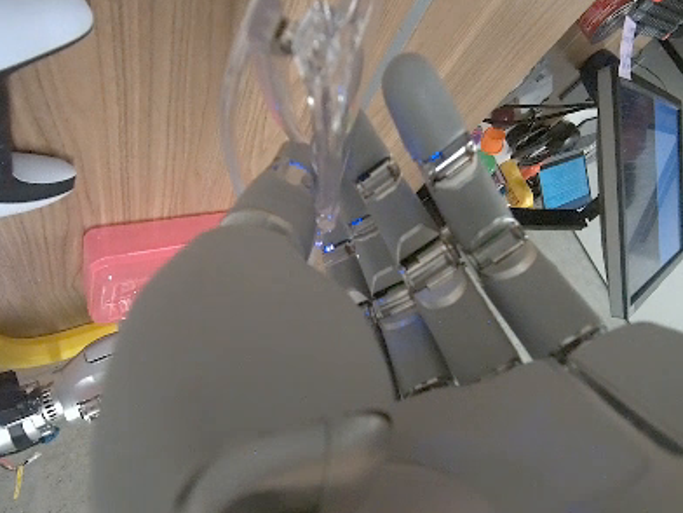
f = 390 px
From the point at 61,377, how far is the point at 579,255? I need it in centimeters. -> 236.4 cm.
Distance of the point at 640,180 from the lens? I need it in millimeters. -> 709 mm.
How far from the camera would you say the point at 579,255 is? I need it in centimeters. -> 213.5 cm.
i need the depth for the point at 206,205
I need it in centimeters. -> 44.8 cm.
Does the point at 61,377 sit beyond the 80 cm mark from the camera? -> No.
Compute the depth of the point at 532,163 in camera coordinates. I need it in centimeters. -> 142.3 cm.
